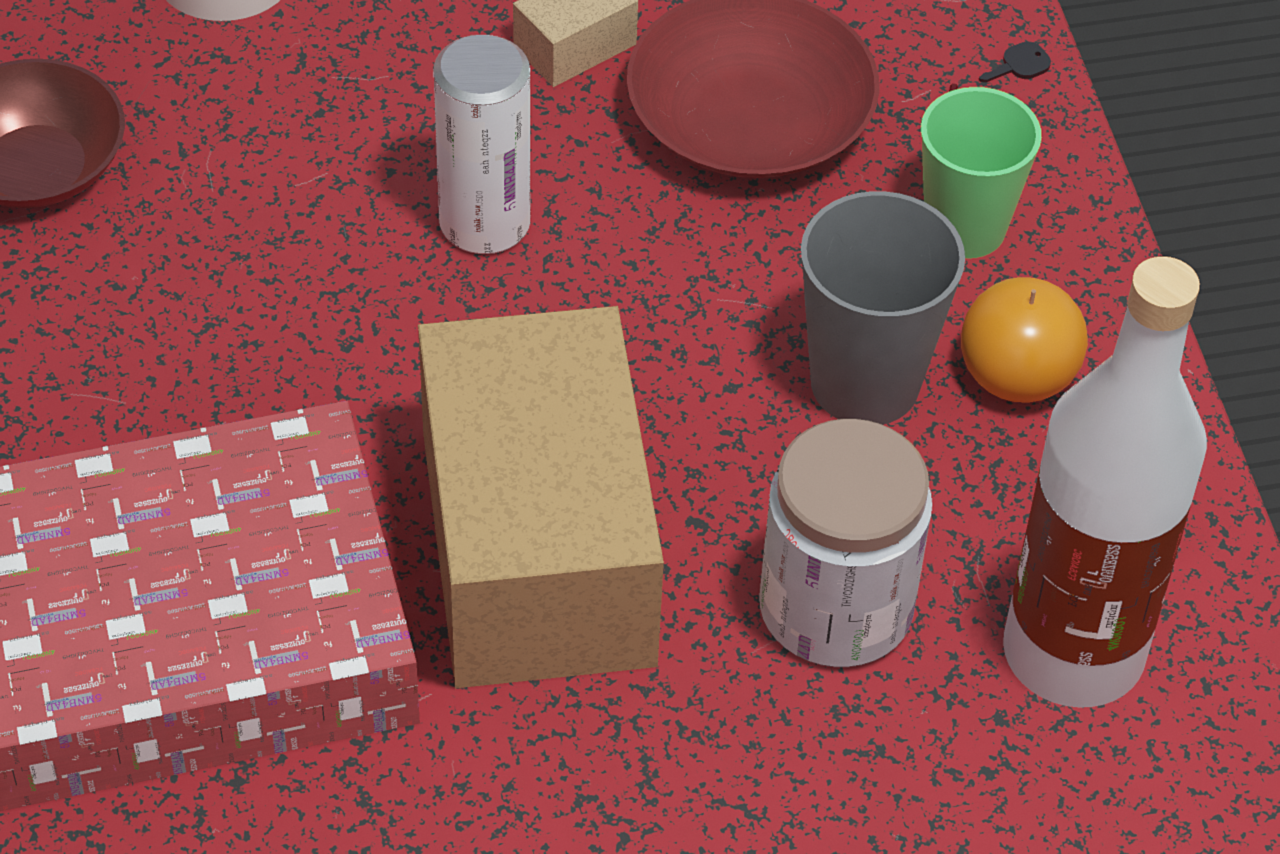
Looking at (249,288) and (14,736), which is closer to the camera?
(14,736)

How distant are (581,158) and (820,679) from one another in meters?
0.39

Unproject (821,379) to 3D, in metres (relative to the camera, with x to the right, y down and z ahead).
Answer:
(0.100, -0.026, 1.714)

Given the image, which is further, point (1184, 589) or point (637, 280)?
point (637, 280)

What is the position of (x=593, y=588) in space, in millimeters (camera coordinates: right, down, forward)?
(-23, 81, 1562)

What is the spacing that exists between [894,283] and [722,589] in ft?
0.67

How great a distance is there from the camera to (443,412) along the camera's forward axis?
1606mm

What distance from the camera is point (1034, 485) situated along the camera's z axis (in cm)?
170.9

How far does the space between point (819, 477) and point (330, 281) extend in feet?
1.20

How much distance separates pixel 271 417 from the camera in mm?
1649

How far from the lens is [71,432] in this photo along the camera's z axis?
171.4 cm

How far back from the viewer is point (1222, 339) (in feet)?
9.63

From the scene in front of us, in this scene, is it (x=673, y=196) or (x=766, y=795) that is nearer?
(x=766, y=795)

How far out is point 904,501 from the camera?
155.3 centimetres

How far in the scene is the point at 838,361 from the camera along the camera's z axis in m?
1.68

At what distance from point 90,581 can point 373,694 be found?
157 millimetres

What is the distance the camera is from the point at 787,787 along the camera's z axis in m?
1.59
